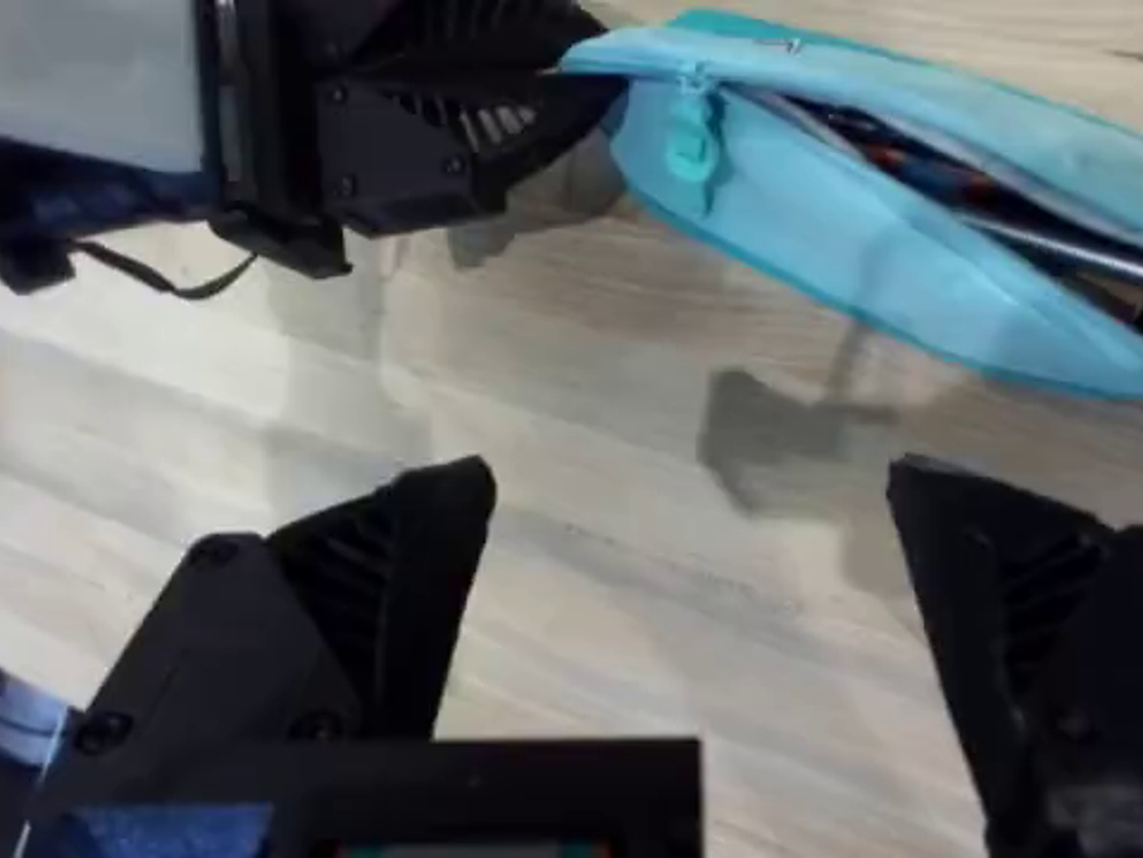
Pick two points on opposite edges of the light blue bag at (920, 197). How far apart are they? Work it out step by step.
True span ~ 8.4 cm
Edges: (876, 324), (963, 75)
Span in pixels = sqrt((963 - 876)**2 + (324 - 75)**2) = 264 px
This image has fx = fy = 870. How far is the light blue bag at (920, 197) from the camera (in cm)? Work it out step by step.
Distance = focal length * true span / span in pixels = 870 * 8.4 / 264 = 27.7 cm
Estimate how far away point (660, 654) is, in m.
0.387
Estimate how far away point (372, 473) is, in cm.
42.9
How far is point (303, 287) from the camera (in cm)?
42.7
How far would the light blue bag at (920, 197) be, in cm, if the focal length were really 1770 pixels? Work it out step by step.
Distance = focal length * true span / span in pixels = 1770 * 8.4 / 264 = 56.3 cm
